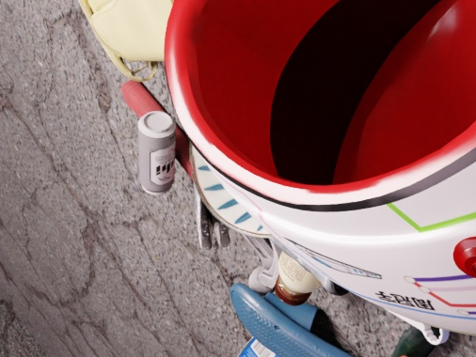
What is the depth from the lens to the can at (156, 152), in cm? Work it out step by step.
Opposite edges: (156, 110), (156, 195)
True size across the view ≈ 10.2 cm
Size in the image = 195 - 110 = 85 px
Focal length ≈ 860 px
Depth = focal length · true size / size in the image = 860 · 10.2 / 85 = 103.2 cm
